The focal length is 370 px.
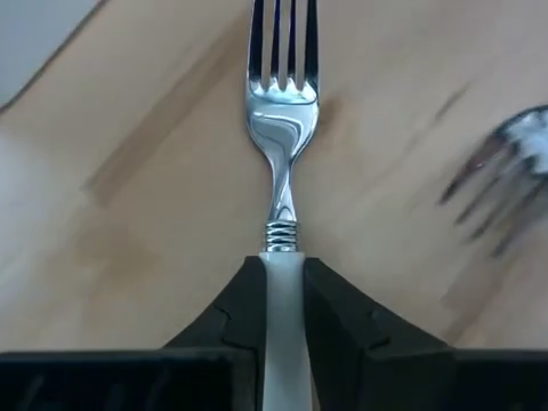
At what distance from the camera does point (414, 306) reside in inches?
4.22

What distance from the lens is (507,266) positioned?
108mm

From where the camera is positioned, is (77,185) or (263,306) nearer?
(263,306)

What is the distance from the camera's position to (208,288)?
0.363 feet

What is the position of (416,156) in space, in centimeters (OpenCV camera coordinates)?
(4.3, -1.5, 11.6)

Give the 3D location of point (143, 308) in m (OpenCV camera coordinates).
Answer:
(-0.040, 0.032, 0.110)

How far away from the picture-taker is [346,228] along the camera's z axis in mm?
112

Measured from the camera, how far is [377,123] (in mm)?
118

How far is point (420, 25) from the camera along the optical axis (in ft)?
0.407

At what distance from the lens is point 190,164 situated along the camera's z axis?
0.118 meters

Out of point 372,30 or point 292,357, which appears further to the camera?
point 372,30

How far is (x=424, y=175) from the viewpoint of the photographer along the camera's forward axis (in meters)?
0.114

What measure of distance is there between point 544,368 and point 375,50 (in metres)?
0.109

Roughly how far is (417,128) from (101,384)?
0.364 feet

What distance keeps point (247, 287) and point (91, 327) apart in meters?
0.060

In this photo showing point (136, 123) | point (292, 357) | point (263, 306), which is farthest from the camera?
point (136, 123)

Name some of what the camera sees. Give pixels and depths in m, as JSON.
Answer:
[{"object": "fork", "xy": [281, 114], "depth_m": 0.116}]

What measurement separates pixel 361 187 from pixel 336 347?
5.7 centimetres
